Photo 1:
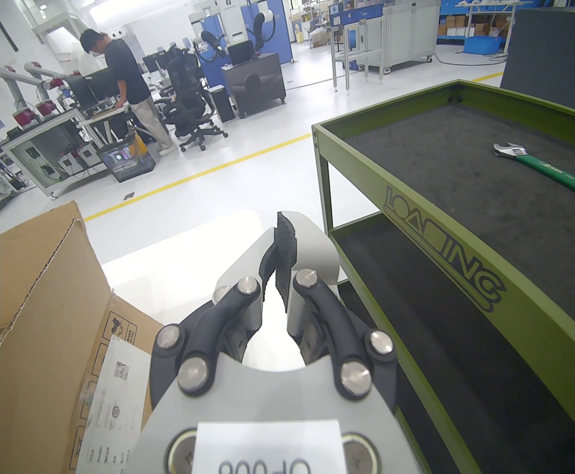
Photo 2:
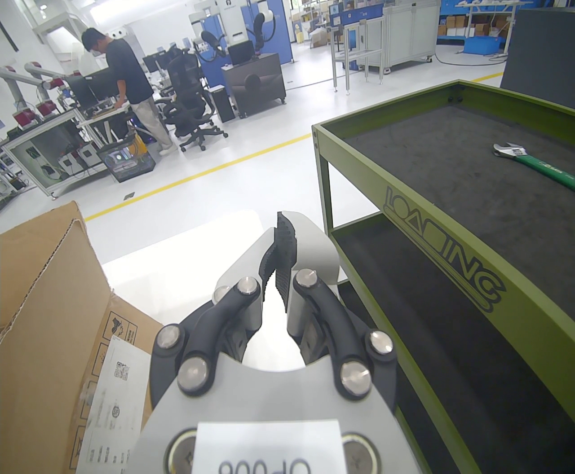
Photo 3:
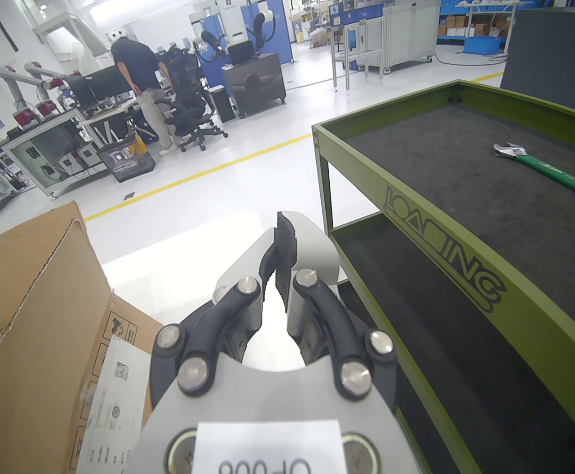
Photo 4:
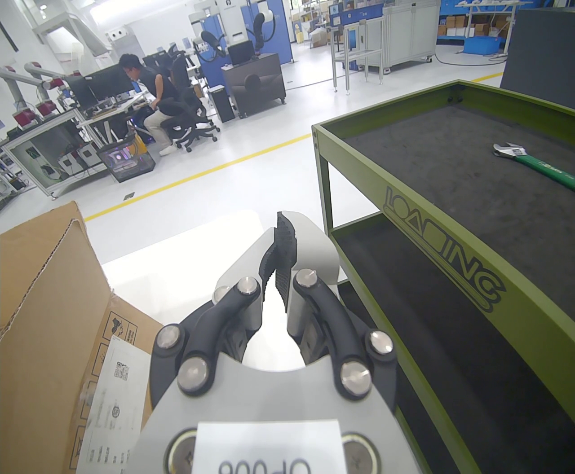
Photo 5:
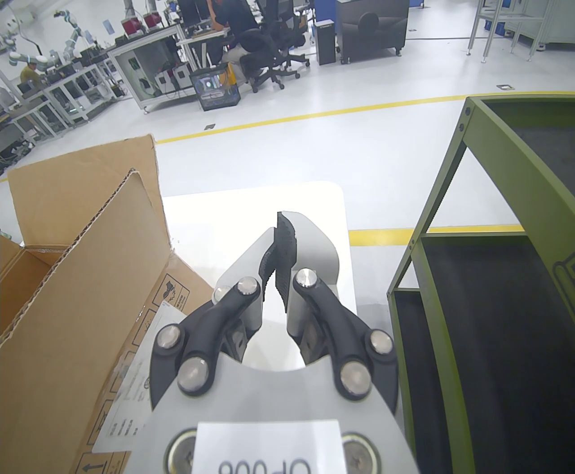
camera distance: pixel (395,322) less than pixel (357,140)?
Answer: Yep
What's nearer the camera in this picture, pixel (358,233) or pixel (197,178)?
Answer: Pixel (358,233)
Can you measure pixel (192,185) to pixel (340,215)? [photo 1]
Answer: 1.34 m
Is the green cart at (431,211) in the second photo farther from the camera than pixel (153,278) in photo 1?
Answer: Nope
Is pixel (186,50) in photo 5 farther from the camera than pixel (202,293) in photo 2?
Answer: Yep
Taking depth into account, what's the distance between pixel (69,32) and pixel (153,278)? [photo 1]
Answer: 5.32 m
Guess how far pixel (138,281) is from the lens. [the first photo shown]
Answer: 0.46 m
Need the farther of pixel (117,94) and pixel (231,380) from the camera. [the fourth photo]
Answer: Pixel (117,94)
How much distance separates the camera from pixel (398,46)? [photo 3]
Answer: 2.54 m
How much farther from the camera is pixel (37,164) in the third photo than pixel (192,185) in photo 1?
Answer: 0.68 m
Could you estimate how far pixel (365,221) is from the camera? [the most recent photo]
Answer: 1.15 m
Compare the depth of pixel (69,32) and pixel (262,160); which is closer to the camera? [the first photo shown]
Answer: Pixel (262,160)
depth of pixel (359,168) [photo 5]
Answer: 1.43 m
